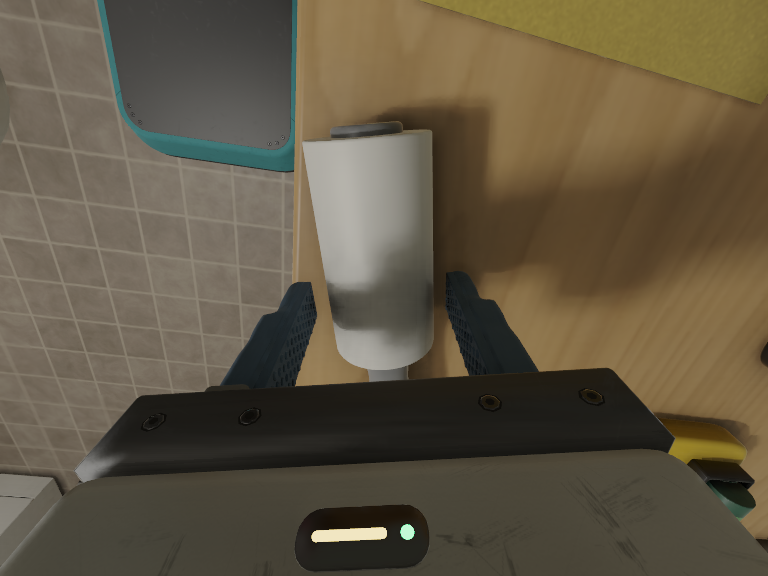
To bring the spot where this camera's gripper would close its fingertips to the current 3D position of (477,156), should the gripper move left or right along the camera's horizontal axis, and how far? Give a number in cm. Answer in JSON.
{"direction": "right", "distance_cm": 4.8}

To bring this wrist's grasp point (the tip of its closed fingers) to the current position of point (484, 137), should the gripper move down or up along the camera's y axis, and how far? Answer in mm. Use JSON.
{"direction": "up", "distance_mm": 75}

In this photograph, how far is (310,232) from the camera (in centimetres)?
17.8

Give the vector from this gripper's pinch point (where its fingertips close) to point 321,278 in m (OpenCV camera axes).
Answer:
(-0.034, -0.009, 0.027)

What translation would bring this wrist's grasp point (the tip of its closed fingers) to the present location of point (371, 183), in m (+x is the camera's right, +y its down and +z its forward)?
(-0.002, -0.040, -0.047)

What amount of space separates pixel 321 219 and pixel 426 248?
0.148ft

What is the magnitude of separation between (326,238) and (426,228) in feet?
0.135

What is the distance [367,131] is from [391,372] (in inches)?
4.59

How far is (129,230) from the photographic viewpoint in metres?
1.079

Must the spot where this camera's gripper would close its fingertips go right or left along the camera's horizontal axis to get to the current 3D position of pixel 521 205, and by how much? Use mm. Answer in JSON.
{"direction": "right", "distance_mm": 74}

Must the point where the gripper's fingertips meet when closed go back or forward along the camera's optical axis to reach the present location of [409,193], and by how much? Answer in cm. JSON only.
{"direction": "back", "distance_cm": 4.1}

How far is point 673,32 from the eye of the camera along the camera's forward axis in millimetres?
138

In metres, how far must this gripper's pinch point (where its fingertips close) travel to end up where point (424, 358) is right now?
0.074

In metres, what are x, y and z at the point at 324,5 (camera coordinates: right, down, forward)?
(-0.024, -0.115, 0.135)

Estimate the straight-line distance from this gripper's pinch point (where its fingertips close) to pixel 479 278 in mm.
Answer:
64

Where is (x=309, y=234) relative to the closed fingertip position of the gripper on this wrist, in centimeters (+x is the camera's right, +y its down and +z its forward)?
(-3.8, -3.2, 1.5)

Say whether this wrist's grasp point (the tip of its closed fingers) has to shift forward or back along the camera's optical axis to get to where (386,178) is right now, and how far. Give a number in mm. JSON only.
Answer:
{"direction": "back", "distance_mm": 47}

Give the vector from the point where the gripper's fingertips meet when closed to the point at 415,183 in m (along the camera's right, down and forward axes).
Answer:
(0.014, -0.042, -0.041)

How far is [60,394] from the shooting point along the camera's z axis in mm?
1400

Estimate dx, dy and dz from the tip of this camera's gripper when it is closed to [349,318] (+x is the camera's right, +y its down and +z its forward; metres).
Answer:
(-0.013, 0.010, -0.017)
